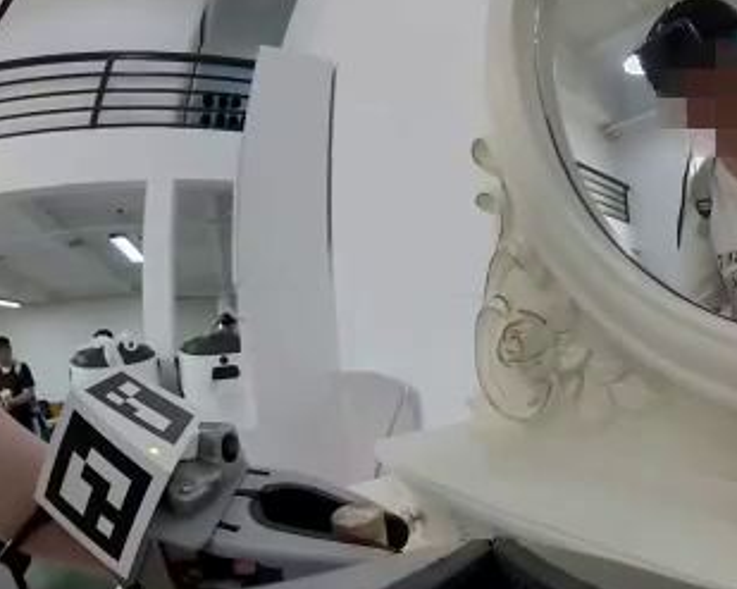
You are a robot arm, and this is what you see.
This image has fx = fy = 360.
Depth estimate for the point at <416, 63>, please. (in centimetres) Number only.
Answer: 62.8
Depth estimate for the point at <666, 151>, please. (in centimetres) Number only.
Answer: 21.4
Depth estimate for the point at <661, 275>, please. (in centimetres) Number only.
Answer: 21.2
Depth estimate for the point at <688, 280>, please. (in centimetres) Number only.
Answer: 19.3
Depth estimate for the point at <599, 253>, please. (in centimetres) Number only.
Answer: 23.8
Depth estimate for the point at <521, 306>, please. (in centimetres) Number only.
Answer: 33.0
